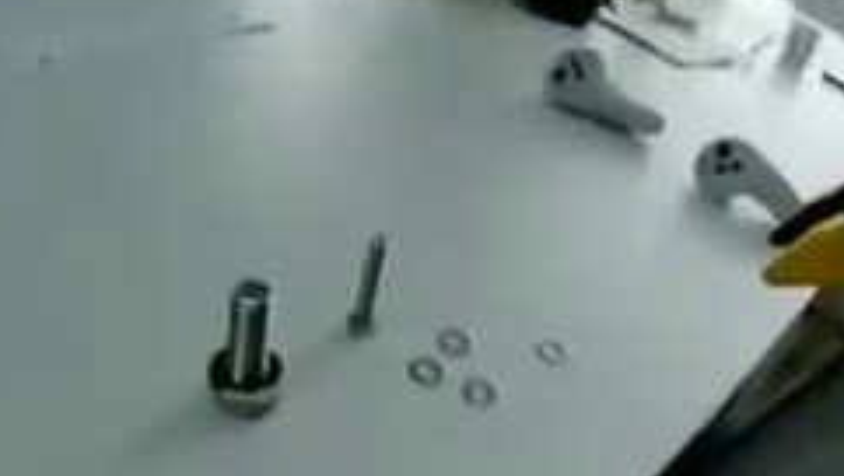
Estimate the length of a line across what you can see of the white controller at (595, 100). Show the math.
Physical size ≈ 10.3 cm
Edge pixels: (555, 60), (627, 132)
Size in the image = √((627 − 555)² + (132 − 60)²) = 102 px
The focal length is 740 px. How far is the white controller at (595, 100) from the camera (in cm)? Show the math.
Distance = focal length × physical size ÷ size in the image = 740 × 10.3 ÷ 102 = 74.7 cm
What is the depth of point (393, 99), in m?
0.661
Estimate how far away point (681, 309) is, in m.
0.495
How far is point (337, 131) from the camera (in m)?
0.593
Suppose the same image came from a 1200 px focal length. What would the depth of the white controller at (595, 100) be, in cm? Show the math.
Distance = focal length × physical size ÷ size in the image = 1200 × 10.3 ÷ 102 = 121.2 cm
